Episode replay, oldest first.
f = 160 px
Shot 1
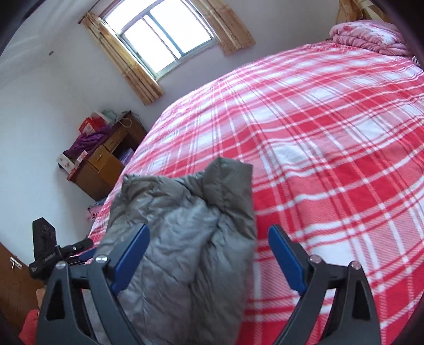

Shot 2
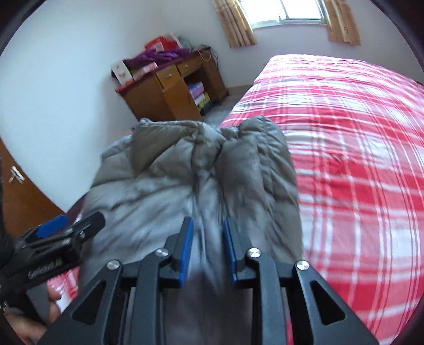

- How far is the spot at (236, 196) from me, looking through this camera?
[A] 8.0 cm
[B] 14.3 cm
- [B]
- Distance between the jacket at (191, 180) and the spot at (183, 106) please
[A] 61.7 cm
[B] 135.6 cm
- [B]
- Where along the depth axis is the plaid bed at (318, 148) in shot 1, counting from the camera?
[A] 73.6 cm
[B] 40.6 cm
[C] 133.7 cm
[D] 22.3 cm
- [D]
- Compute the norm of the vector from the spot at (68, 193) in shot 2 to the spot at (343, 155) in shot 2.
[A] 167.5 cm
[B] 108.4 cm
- [A]
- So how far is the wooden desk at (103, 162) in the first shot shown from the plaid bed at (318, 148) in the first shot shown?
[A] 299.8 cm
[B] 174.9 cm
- [B]
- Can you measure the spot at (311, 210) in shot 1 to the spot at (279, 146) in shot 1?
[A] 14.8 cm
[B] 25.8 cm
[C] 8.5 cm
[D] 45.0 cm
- [A]
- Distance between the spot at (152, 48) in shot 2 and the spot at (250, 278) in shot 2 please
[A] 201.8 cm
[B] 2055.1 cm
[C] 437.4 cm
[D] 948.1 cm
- [A]
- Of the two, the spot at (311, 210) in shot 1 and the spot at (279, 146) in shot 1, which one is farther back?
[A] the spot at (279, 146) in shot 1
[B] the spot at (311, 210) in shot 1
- [A]
